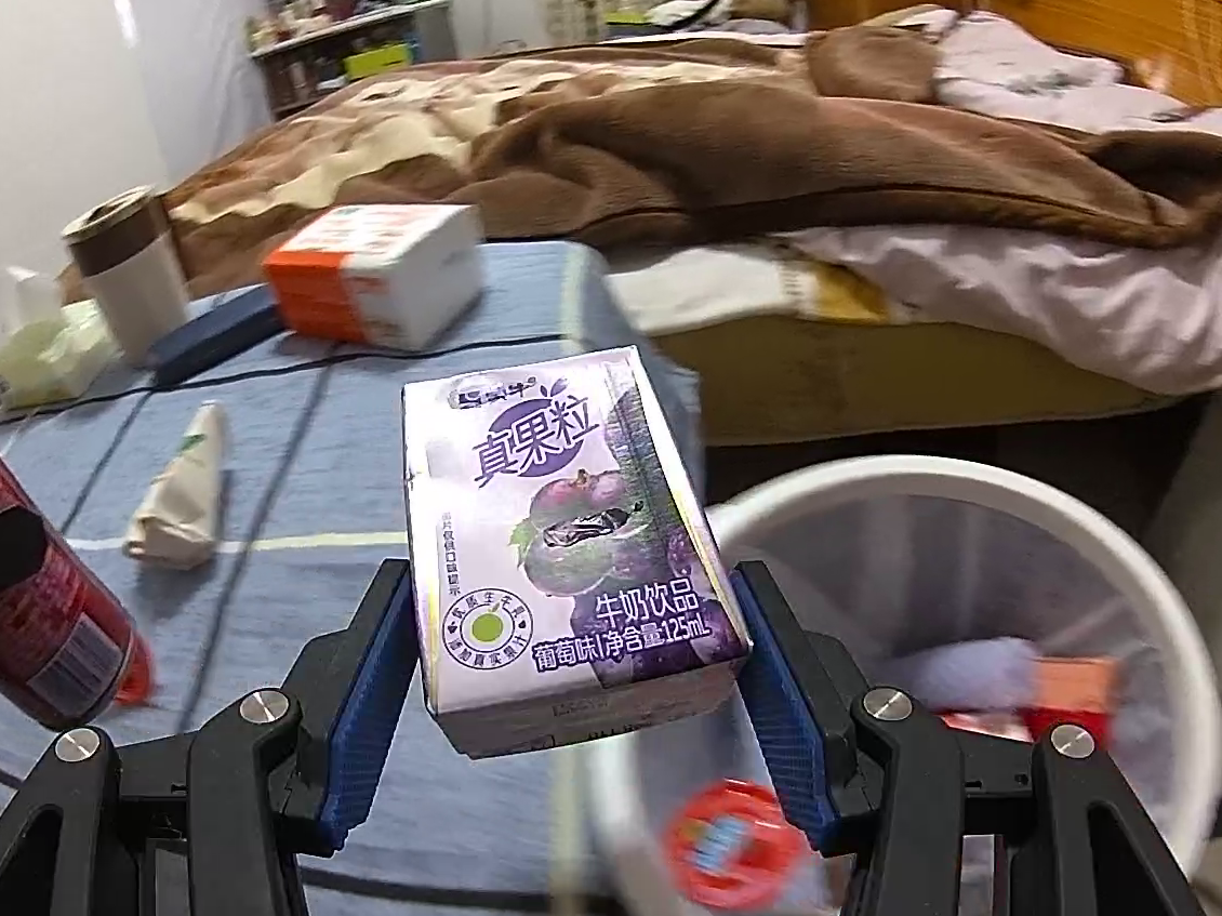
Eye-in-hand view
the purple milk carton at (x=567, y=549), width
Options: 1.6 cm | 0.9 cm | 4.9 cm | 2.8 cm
4.9 cm
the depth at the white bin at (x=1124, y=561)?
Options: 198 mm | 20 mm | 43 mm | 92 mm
198 mm
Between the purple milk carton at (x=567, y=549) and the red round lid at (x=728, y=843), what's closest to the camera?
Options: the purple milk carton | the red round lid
the purple milk carton
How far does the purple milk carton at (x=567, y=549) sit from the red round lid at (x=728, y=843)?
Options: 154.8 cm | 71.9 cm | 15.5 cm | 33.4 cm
15.5 cm
